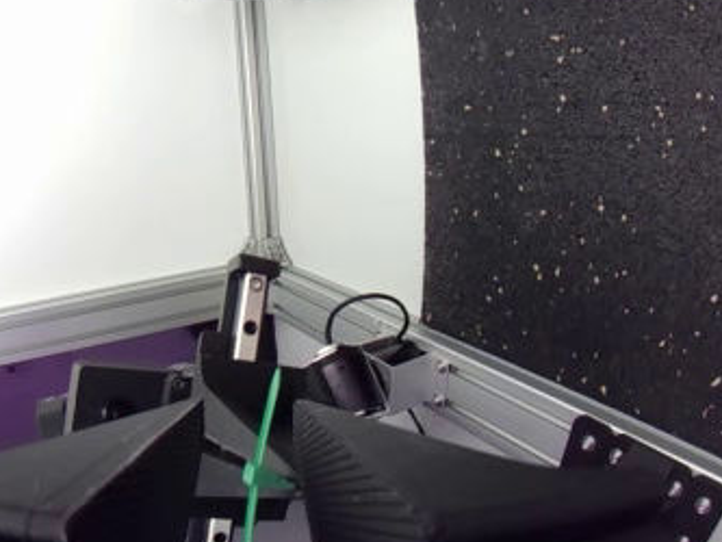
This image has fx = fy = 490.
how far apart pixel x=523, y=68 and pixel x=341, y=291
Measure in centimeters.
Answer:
About 39.1 centimeters
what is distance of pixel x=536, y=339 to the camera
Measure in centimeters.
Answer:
About 43.1 centimeters
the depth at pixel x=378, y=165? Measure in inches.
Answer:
About 22.8 inches
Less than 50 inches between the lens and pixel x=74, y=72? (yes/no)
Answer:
Yes
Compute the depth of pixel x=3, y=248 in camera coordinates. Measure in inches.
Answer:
About 22.7 inches
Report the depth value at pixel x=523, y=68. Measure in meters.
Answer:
About 0.385 meters
